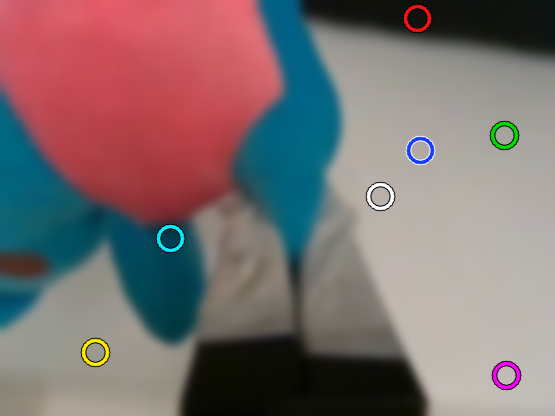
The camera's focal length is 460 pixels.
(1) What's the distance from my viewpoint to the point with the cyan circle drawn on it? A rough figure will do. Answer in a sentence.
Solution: Along the camera's viewing axis, the point with the cyan circle drawn on it is 12 cm out.
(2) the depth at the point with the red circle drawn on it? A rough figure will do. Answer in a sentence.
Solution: The scene depth at the point with the red circle drawn on it is 50 cm.
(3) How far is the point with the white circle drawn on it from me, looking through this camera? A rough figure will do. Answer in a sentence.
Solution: The camera's distance to the point with the white circle drawn on it comes out to 36 cm.
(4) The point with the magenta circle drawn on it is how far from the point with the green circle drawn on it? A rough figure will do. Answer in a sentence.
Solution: Going straight from the point with the green circle drawn on it to the point with the magenta circle drawn on it covers 23 cm.
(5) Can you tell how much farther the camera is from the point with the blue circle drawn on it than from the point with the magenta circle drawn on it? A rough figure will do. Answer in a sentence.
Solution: The depth gap between the point with the magenta circle drawn on it and the farther point with the blue circle drawn on it is 11 cm.
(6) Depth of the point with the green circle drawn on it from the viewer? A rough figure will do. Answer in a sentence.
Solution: Measured from the camera, the point with the green circle drawn on it is 43 cm away.
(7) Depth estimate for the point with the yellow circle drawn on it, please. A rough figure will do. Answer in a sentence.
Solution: In this image, the depth of the point with the yellow circle drawn on it is roughly 25 cm.
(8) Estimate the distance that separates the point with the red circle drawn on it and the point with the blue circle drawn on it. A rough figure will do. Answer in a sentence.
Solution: Straight-line distance, the point with the red circle drawn on it to the point with the blue circle drawn on it: 19 cm.
